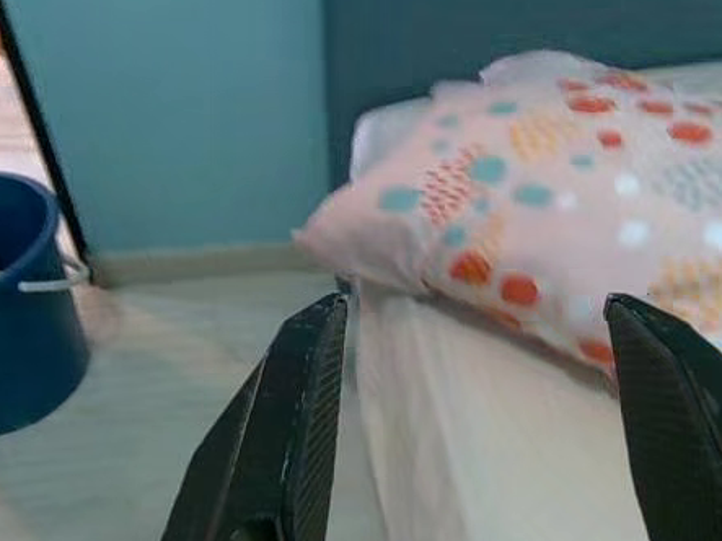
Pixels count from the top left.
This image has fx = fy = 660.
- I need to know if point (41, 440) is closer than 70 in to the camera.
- Yes.
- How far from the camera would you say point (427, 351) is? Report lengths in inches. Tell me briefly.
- Roughly 22.5 in.
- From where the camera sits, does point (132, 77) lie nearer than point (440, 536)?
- No.
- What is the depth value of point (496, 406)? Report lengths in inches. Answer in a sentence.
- The camera is 20.5 in from point (496, 406).
